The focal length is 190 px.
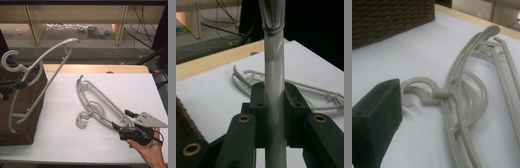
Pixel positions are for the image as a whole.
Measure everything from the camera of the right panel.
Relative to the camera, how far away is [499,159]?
22.1cm

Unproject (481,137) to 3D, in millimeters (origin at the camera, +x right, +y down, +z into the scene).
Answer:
(61, 71, 245)

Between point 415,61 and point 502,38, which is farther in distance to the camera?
point 502,38

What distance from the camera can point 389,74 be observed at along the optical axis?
1.143 ft

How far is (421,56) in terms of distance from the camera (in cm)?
39.3

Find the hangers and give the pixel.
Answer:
(483, 98)

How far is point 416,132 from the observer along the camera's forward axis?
0.831ft

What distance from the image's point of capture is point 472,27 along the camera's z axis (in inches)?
19.89

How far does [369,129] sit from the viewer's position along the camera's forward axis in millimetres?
69

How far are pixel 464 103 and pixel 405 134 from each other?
100 mm

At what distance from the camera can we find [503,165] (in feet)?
0.71

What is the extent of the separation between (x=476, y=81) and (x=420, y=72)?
107 mm

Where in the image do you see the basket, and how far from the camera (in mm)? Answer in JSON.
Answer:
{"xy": [354, 13], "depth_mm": 379}

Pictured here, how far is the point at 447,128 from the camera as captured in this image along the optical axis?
9.73 inches

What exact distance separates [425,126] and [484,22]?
1.445ft

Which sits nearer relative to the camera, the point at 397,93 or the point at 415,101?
the point at 397,93

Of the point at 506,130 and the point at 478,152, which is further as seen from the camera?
the point at 506,130

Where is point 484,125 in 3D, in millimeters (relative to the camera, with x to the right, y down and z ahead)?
(68, 58, 258)

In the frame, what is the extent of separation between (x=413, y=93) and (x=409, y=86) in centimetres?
1.5
